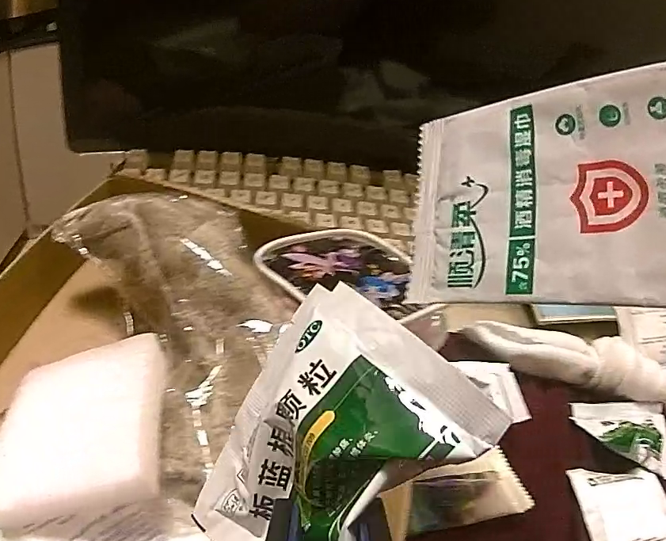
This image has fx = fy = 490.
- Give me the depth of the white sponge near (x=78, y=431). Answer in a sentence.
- The white sponge near (x=78, y=431) sits about 15.1 cm away.
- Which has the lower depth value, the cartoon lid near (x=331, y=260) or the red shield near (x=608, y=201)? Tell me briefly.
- Going with the red shield.
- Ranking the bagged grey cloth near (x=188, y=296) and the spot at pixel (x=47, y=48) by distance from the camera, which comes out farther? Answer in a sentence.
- The spot at pixel (x=47, y=48) is further.
